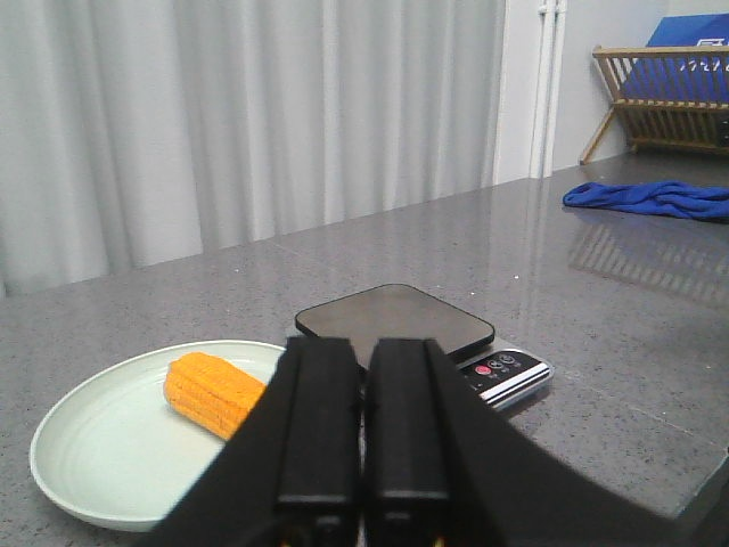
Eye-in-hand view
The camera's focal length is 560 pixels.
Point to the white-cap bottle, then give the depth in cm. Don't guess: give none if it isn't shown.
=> none
Check whether the distance from the camera to the plate at (80, 467) is below 60cm. Return a boolean. Don't guess: give none if it isn't shown.
=> True
